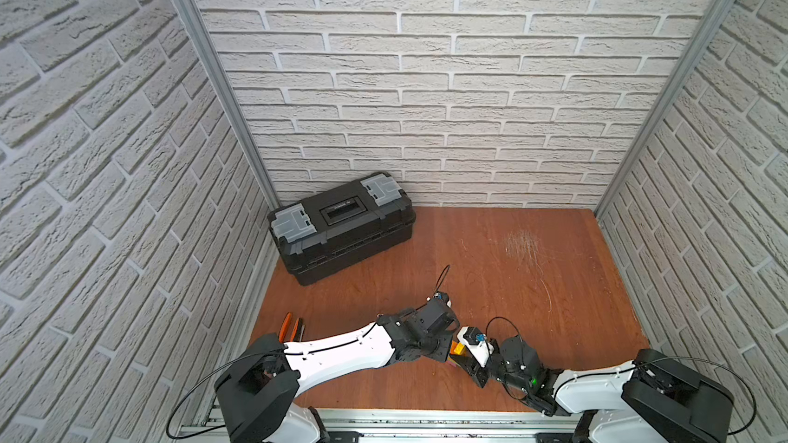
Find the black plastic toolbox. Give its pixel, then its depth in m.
(321, 242), 0.926 m
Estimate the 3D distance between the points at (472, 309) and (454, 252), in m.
0.22
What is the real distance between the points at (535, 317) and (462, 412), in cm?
34.2
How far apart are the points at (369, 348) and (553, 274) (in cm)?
72.7
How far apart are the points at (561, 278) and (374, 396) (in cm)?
65.9
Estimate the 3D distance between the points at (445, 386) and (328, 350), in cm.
44.8
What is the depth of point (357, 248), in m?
1.00
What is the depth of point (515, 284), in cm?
103.8
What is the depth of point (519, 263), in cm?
108.9
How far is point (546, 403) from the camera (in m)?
0.66
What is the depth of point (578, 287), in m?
1.04
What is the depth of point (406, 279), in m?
1.05
